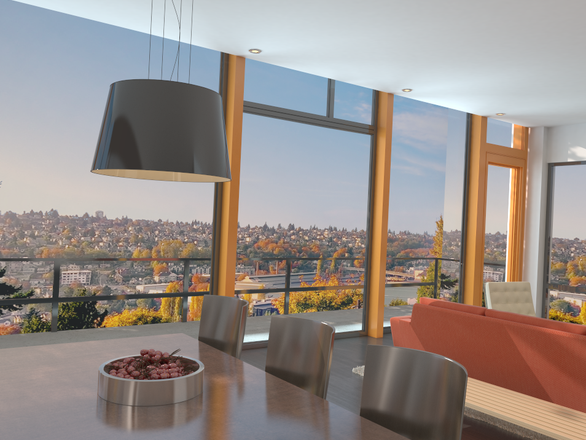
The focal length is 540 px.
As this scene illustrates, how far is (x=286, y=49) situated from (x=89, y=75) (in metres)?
1.89

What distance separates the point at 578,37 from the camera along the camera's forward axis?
4681 millimetres

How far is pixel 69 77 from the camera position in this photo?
495 cm

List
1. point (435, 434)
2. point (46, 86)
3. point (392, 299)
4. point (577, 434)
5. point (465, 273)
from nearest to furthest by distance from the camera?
point (435, 434) < point (577, 434) < point (46, 86) < point (392, 299) < point (465, 273)

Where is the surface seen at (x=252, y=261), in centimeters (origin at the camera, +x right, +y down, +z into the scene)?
(-45, 46, 610)

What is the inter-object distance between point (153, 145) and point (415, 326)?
10.6ft

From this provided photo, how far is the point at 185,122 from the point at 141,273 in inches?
142

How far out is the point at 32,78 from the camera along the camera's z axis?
4773mm

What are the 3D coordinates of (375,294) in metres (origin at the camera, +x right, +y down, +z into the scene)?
(1.07, 0.96, 7.01)

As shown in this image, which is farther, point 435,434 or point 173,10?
point 173,10

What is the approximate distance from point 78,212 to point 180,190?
3.37ft

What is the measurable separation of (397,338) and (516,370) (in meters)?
1.16

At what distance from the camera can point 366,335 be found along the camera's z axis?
7.08 m

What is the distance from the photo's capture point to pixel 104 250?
516cm

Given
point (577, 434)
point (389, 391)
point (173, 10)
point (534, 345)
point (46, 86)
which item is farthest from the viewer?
point (46, 86)

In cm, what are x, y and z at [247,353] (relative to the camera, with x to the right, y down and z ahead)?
(-48, 144, 586)

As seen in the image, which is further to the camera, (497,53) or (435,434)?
(497,53)

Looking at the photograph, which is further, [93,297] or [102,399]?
[93,297]

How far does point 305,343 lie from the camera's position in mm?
2649

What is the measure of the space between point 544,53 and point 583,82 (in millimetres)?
1256

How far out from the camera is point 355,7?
4.28 m

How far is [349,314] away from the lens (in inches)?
274

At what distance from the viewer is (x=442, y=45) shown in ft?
16.7
